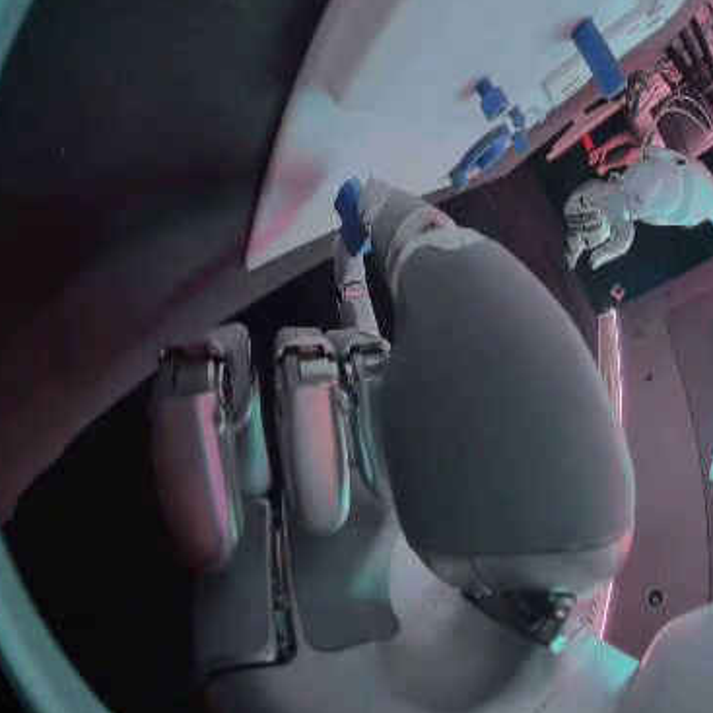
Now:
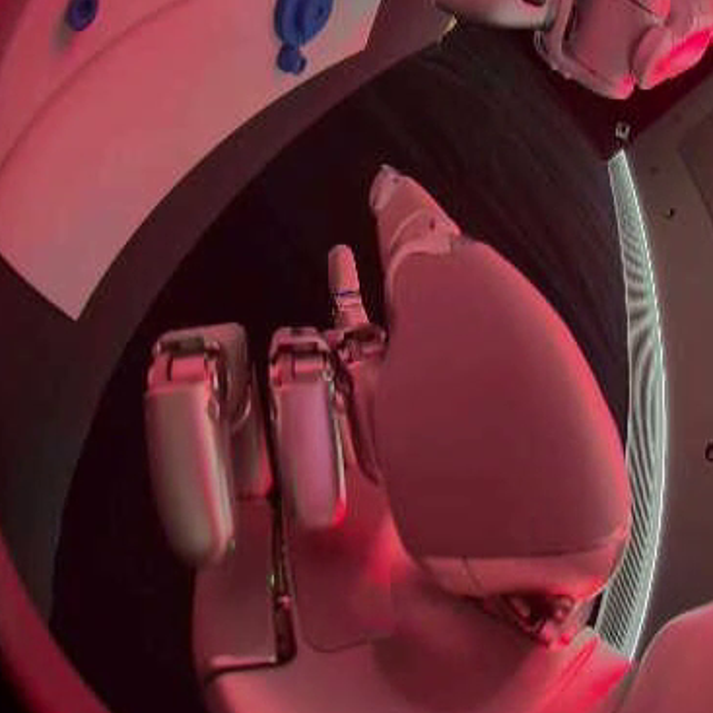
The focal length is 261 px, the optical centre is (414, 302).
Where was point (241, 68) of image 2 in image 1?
[433, 170]
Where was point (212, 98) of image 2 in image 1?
[411, 179]
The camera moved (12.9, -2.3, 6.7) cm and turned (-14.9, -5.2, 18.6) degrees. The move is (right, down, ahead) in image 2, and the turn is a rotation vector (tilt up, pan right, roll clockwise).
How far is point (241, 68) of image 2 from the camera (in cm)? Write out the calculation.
In image 1: (433, 170)
Lens distortion: too large to triangulate
Estimated depth ≈ 14.6 cm
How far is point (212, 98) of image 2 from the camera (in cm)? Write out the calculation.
In image 1: (411, 179)
Lens distortion: too large to triangulate
Estimated depth ≈ 13.8 cm
